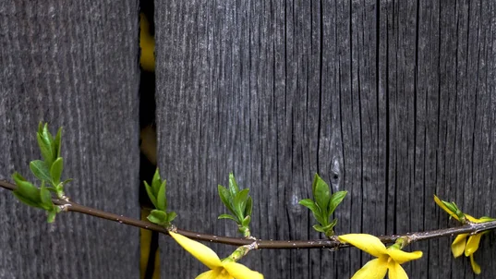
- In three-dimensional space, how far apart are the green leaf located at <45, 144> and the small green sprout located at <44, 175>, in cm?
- Approximately 1.0 cm.
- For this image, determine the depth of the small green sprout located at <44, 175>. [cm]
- Approximately 29.1 cm.
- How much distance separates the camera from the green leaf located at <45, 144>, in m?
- Approximately 0.290 m.
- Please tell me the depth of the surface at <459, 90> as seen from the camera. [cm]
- Approximately 31.5 cm.
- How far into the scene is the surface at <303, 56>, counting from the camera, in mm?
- Approximately 316 mm.
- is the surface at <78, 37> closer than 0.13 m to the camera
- No.
